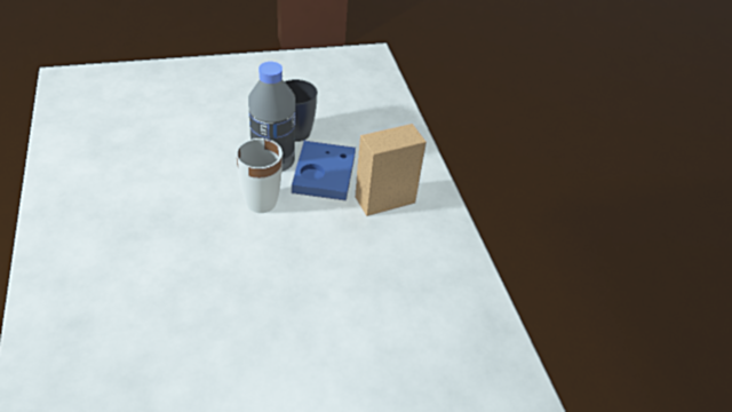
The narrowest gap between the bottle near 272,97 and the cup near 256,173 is 3.1 centimetres.
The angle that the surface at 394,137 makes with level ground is 0°.
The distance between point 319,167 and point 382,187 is 11.4 centimetres.
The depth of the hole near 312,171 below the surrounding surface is 1.0 centimetres.
